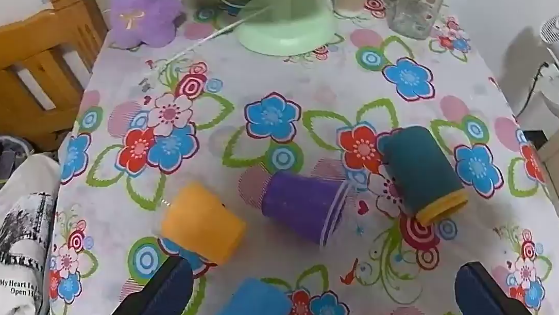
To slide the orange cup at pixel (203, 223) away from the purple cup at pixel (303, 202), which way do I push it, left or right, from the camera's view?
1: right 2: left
2
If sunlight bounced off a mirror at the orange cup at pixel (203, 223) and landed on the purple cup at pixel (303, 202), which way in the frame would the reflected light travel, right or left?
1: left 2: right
2
